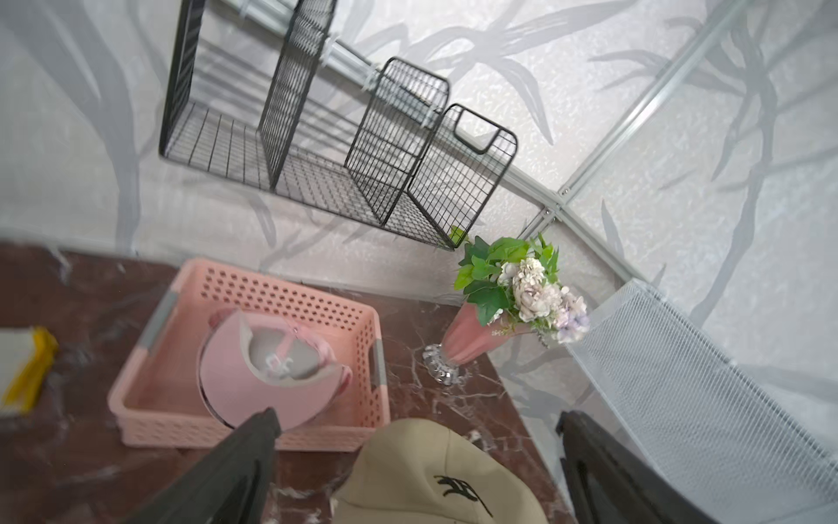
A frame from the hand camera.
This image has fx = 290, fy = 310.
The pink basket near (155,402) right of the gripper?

Nope.

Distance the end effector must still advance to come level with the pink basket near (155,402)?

6.8 in.

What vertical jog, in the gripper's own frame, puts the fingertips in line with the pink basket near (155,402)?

Down: 8.0 in.

